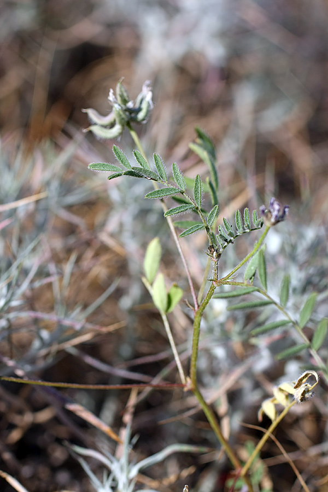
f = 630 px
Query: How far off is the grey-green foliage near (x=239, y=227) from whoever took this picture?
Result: 5.7 inches.
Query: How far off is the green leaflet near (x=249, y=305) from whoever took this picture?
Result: 6.7 inches.
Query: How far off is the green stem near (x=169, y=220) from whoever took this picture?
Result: 6.5 inches.
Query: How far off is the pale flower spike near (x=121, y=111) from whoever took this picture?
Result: 6.3 inches.
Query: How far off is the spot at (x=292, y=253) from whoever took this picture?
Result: 8.4 inches.
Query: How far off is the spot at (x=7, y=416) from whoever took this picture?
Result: 8.9 inches.
